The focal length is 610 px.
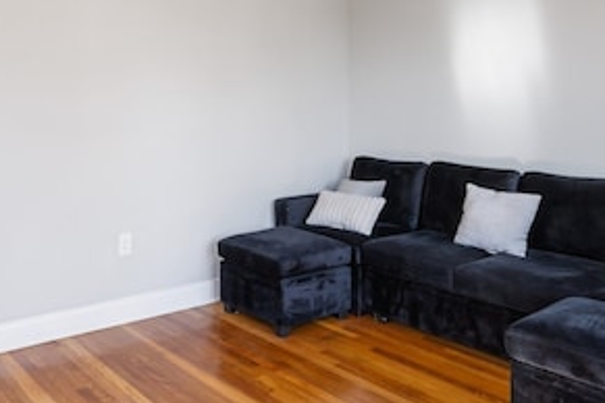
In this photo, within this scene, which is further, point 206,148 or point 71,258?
point 206,148

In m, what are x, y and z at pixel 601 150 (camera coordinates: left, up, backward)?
(-1.58, 0.31, -3.66)

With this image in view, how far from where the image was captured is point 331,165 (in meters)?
4.72

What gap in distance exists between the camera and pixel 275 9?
416cm

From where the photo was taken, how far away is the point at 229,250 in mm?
3670

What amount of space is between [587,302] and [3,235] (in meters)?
2.68

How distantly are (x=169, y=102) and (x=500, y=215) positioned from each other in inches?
78.0

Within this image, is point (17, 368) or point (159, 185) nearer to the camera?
point (17, 368)

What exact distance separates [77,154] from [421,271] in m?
1.98

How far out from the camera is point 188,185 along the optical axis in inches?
149

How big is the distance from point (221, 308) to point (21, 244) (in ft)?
4.46

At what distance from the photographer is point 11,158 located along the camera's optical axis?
294 centimetres

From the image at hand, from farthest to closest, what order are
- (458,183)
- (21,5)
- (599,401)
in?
(458,183) > (21,5) > (599,401)

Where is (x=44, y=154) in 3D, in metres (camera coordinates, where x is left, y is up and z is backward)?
(1.39, 0.25, -3.07)

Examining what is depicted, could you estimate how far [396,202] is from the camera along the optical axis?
4.21 meters

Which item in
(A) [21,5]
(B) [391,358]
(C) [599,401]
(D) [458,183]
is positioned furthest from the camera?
(D) [458,183]

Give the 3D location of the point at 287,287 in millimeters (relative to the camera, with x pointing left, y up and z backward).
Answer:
(106, -463, -3474)

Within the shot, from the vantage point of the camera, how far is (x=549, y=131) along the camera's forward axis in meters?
3.83

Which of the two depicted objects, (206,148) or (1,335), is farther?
(206,148)

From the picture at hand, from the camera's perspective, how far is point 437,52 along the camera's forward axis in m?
4.23

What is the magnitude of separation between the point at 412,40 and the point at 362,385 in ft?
7.95

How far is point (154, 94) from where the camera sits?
352cm

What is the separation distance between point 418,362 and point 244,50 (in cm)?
215
